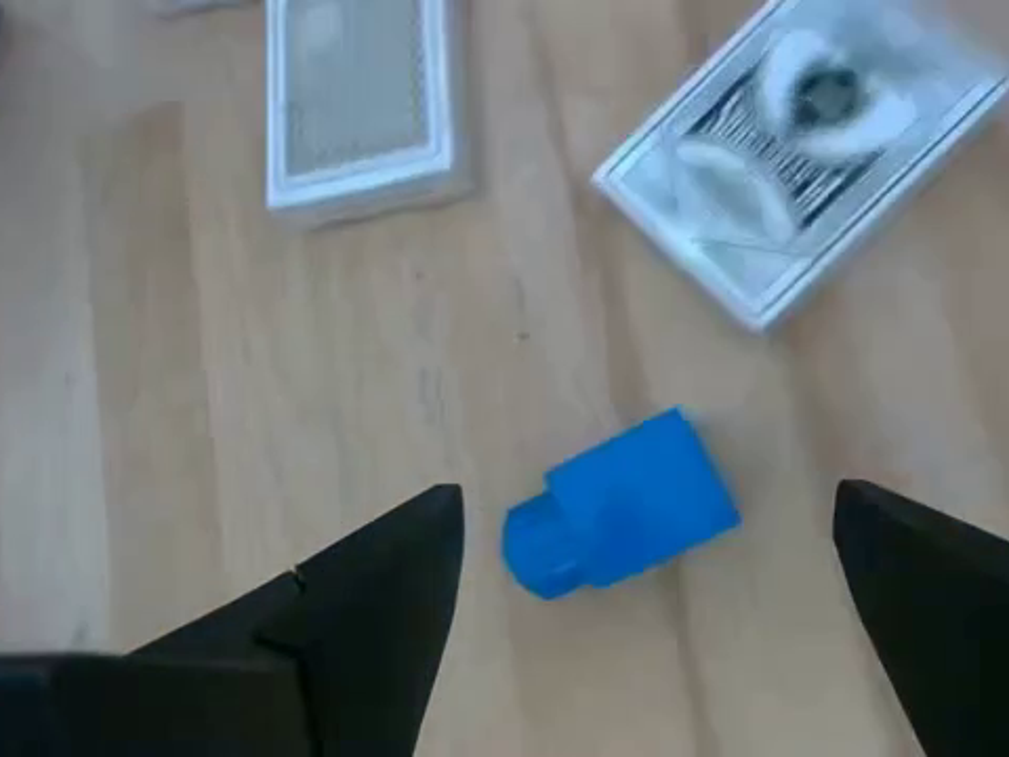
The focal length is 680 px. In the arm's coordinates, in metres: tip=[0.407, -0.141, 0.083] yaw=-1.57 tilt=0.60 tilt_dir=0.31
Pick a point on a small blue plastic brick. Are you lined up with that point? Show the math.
Small blue plastic brick: pixel (633, 503)
Where the gripper would land, going straight down: (672, 514)
Offset right in the image ≈ -0.009 m
Offset up in the image ≈ 0.003 m
Image right, in the arm's axes = (cos(yaw), sin(yaw)) = (cos(-1.57), sin(-1.57)) = (0.001, -1.000)
Image up, in the arm's axes = (-sin(yaw), cos(yaw)) = (1.000, 0.001)
Move = offset right * image right + offset up * image up = -0.009 * (0.001, -1.000) + 0.003 * (1.000, 0.001) = (0.003, 0.009) m
Target = tip + move = (0.407, -0.141) + (0.003, 0.009) = (0.410, -0.132) m
Distance to move = sqrt(0.003^2 + 0.009^2) = 0.009 m
Lined up (within 0.02 m)? 0.009 < 0.02, so yes
